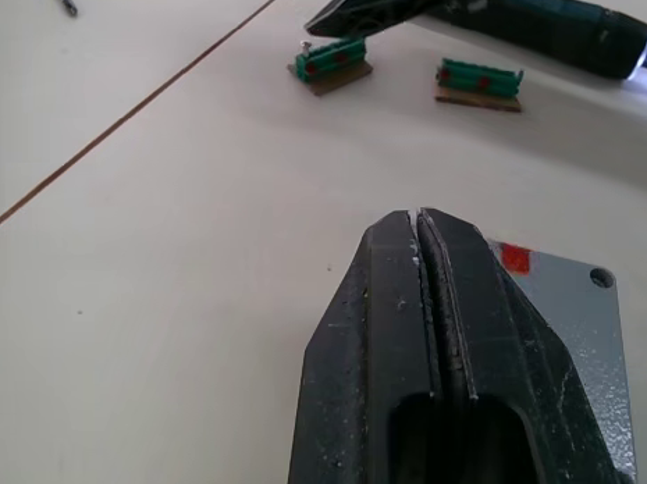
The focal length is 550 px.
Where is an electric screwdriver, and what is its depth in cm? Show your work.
Pixel: (565, 21)
Endpoints: (585, 70), (607, 10)
Size in pixels = sqrt((607 - 585)^2 + (70 - 10)^2) = 64 px
Physical size ≈ 3.9 cm
Depth = focal length * physical size / size in pixels = 550 * 3.9 / 64 = 33.5 cm
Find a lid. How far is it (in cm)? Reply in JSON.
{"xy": [571, 324], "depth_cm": 16.1}
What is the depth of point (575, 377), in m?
0.06
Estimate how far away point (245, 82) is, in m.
0.30
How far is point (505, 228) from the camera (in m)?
0.26
